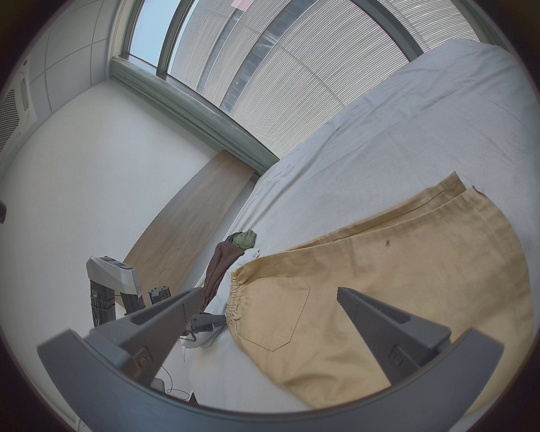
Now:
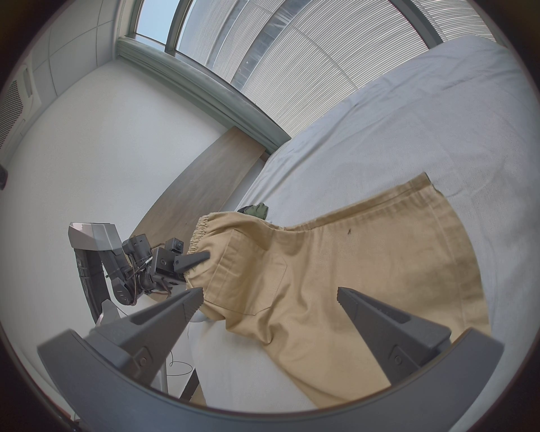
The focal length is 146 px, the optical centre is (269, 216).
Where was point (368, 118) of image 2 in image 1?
[348, 144]
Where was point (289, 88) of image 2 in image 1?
[275, 111]
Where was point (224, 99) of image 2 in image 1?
[213, 124]
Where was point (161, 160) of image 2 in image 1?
[153, 185]
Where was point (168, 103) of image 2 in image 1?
[159, 126]
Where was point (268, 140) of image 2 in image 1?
[257, 163]
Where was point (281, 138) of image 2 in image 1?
[269, 160]
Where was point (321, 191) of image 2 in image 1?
[303, 222]
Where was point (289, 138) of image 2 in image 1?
[278, 160]
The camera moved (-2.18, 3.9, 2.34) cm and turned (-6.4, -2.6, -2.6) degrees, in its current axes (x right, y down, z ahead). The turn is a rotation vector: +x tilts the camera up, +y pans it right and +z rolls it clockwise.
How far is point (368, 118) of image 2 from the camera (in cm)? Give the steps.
Same point in image 1: (348, 144)
Lens distortion: too large to triangulate
Depth by eye ≈ 33.9 cm
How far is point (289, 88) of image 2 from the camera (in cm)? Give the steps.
Same point in image 1: (275, 111)
Lens distortion: too large to triangulate
Depth by eye ≈ 88.2 cm
